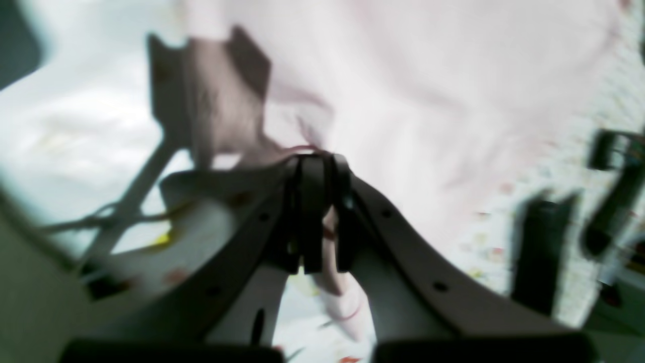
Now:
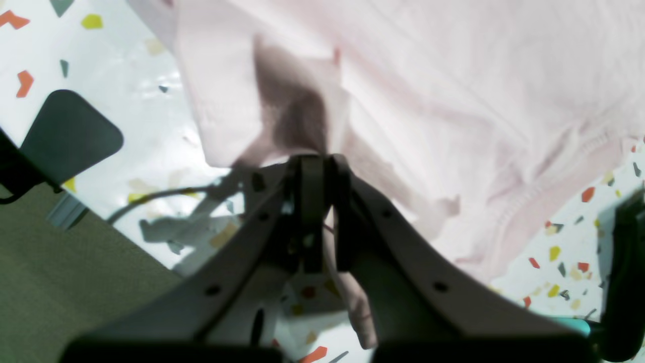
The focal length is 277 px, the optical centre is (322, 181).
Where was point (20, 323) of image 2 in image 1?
out of view
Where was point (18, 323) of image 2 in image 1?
out of view
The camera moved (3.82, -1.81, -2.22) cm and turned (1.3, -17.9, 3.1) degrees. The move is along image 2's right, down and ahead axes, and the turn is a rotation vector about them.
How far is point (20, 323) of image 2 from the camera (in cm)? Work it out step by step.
Match in image 1: out of view, so can't triangulate
Depth ≈ 81.8 cm
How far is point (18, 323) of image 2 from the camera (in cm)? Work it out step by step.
Match in image 1: out of view, so can't triangulate
Depth ≈ 81.6 cm
